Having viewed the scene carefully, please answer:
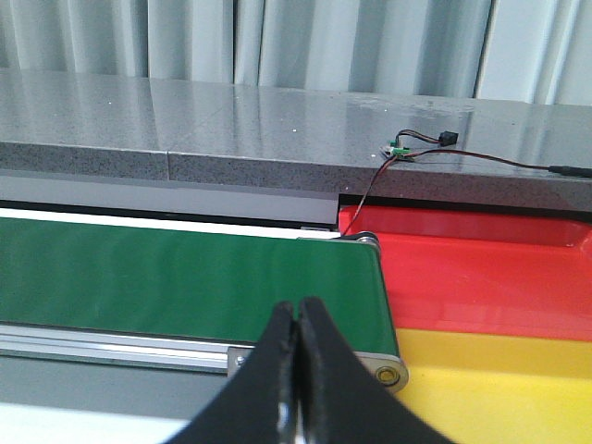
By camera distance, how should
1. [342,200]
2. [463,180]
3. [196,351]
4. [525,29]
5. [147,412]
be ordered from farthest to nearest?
[525,29] → [342,200] → [463,180] → [147,412] → [196,351]

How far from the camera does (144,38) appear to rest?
3.782ft

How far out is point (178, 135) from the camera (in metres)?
0.669

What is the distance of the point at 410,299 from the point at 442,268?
0.083 m

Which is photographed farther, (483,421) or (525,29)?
(525,29)

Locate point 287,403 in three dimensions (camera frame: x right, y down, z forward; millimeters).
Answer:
(-1, 30, 70)

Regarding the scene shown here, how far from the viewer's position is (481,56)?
1.092 meters

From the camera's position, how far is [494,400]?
1.151 ft

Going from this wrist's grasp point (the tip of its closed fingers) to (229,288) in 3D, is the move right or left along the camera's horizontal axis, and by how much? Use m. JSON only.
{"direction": "left", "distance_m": 0.052}

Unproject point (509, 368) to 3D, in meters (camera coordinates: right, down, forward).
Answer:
(0.177, 0.128, 0.375)

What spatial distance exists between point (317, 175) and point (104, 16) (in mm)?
870

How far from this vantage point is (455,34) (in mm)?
1088

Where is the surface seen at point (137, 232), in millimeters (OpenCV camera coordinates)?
(-145, 20, 425)

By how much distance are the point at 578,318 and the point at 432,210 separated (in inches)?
8.13

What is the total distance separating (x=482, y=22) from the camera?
1.060m

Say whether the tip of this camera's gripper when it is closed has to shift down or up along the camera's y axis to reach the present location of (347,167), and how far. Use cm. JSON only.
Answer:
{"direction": "up", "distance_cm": 8.7}

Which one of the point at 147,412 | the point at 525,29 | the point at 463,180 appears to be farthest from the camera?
the point at 525,29

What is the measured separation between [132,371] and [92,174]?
325mm

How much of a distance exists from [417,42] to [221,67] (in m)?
0.473

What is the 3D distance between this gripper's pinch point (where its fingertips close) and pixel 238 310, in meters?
0.218

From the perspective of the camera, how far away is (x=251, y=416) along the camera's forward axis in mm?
67

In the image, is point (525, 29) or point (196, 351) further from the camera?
point (525, 29)

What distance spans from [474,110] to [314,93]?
351 millimetres

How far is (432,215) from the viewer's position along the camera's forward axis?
0.594 meters

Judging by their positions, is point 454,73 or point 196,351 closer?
point 196,351

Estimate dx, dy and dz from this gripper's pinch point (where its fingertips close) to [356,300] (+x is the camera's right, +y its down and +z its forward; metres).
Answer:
(0.046, 0.036, 0.230)

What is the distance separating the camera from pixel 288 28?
109.8 cm
